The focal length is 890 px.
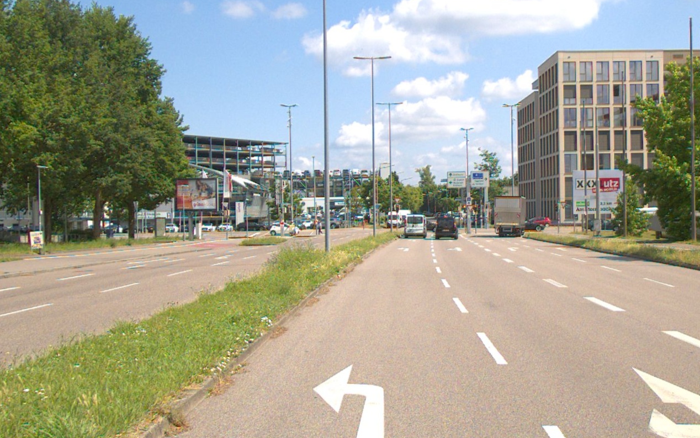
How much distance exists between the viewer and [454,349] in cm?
1110

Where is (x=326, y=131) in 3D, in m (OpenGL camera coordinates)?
(-0.82, 2.99, -32.32)

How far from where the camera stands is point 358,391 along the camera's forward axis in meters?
8.38

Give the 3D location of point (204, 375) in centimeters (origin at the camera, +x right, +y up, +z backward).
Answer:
(-134, -139, -841)

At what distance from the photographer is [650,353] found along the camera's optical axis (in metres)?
10.8

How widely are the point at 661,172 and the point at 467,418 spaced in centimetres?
4445

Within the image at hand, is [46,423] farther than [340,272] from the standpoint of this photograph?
No

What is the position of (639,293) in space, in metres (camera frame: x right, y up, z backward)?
(6.72, -1.64, -20.27)

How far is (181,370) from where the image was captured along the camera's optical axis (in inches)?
313

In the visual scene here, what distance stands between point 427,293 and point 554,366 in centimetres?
1043

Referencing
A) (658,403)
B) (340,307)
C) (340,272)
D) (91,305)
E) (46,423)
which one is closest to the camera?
(46,423)

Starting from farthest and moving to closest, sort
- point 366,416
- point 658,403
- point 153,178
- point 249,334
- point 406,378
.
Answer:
point 153,178 → point 249,334 → point 406,378 → point 658,403 → point 366,416

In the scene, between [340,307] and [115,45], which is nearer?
[340,307]

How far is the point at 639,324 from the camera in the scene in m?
14.0

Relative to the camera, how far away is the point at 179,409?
6874 mm

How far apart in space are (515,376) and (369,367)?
5.32 ft

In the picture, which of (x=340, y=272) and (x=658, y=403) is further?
(x=340, y=272)

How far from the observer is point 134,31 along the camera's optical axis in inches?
3069

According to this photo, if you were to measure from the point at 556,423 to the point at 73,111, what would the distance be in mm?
52570

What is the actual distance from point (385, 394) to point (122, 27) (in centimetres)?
7336

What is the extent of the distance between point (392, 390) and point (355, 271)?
20.3 m

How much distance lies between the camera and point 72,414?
6.01m

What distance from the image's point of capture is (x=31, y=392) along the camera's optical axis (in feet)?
22.8
